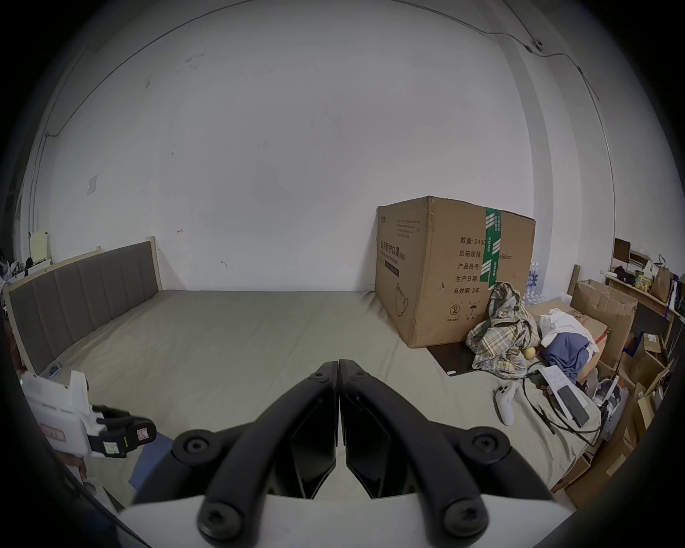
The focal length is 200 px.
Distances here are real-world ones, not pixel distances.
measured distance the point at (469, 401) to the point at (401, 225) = 64.1 cm
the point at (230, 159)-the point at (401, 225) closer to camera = the point at (401, 225)
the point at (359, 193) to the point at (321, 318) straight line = 68.8 cm
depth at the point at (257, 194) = 102.3 cm
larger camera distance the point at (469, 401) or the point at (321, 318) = the point at (321, 318)
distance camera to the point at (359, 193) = 105.8 cm
